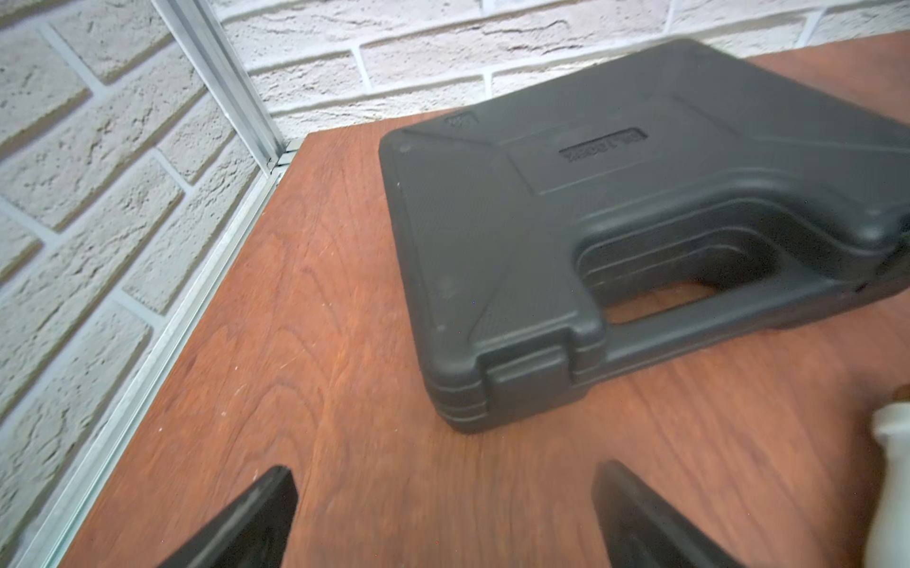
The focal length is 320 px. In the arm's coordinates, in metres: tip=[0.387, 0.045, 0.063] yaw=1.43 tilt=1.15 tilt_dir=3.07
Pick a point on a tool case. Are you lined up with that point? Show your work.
Tool case: pixel (668, 166)
Going straight down, the gripper lands at: (470, 501)
Error right in the picture ≈ 0.106 m
Error up in the picture ≈ 0.115 m
Picture right, in the arm's axes = (cos(yaw), sin(yaw)) = (cos(1.43), sin(1.43)) = (0.140, 0.990)
Picture up, in the arm's axes = (-sin(yaw), cos(yaw)) = (-0.990, 0.140)
Move = error right × picture right + error up × picture up = 0.106 × (0.140, 0.990) + 0.115 × (-0.990, 0.140) = (-0.099, 0.121) m
Goal = tip + move = (0.387, 0.045) + (-0.099, 0.121) = (0.288, 0.166) m
Length of the move = √((-0.099)² + 0.121²) = 0.156 m
Lined up (within 0.02 m)? 0.156 ≥ 0.02, so no
